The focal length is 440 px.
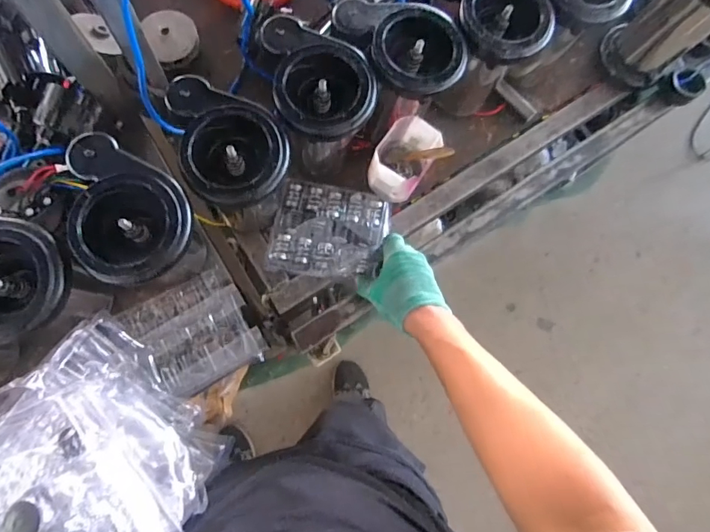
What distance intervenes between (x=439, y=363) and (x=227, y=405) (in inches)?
37.27

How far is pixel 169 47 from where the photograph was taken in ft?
2.034

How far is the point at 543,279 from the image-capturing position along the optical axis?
154.2 cm

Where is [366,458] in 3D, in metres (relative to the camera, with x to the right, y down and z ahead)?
(0.011, 0.217, 0.519)

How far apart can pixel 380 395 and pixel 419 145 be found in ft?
3.068

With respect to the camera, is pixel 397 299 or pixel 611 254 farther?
pixel 611 254

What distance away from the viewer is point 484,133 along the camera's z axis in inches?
27.63

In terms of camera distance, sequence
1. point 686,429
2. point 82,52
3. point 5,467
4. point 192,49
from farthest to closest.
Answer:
point 686,429 > point 192,49 > point 82,52 > point 5,467

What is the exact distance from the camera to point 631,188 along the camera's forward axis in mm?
1513

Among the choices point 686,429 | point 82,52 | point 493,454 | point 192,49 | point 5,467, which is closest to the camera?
point 5,467

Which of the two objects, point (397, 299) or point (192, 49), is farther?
point (192, 49)

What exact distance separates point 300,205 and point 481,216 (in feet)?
0.899

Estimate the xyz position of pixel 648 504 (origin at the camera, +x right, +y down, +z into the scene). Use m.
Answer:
(0.897, 0.727, 1.471)

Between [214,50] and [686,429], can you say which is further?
[686,429]

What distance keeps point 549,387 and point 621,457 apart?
0.976 feet

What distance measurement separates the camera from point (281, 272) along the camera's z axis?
0.621 meters

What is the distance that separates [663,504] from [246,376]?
1.318 meters

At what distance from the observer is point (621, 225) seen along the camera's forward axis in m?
1.525

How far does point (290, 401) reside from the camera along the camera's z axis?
135.1cm

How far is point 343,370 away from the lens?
4.392ft

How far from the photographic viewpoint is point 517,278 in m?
1.465

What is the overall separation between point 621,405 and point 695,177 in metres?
0.834

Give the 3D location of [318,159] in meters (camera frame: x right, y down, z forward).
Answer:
(-0.053, -0.152, 0.608)
